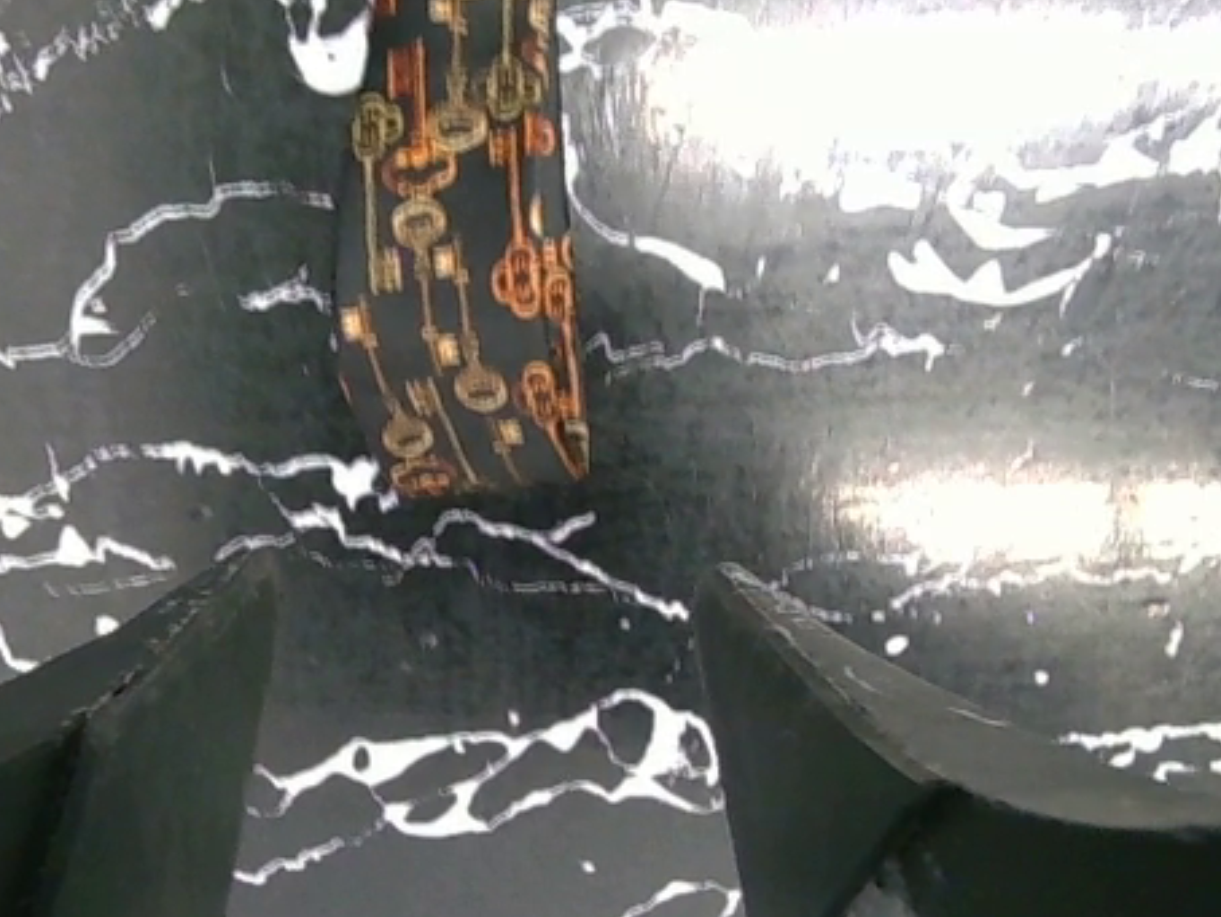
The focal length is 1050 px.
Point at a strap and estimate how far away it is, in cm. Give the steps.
Pixel: (461, 375)
Edge pixels: (350, 149), (557, 136)
Apparent size = √((557 − 350)² + (149 − 136)²) = 207 px
Actual size ≈ 3.6 cm
Depth = focal length × actual size / apparent size = 1050 × 3.6 / 207 = 18.3 cm
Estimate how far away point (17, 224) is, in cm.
22.8
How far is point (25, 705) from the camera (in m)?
0.088
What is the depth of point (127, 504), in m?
0.238
